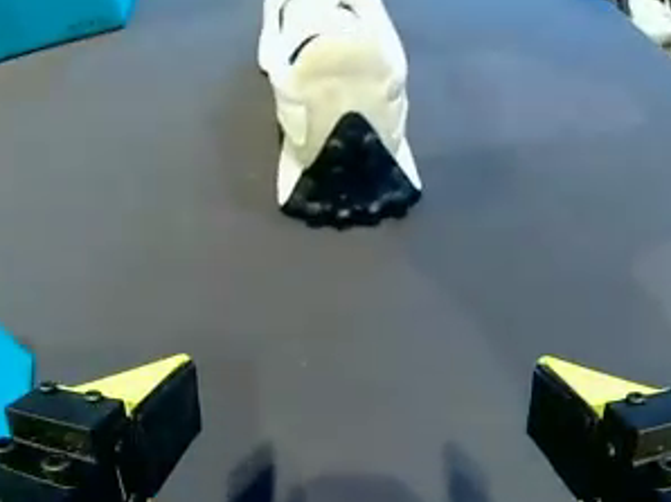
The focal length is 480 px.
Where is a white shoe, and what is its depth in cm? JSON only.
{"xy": [332, 50], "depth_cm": 23.4}
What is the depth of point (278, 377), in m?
0.232
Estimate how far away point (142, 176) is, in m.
0.330
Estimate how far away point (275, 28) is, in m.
0.304
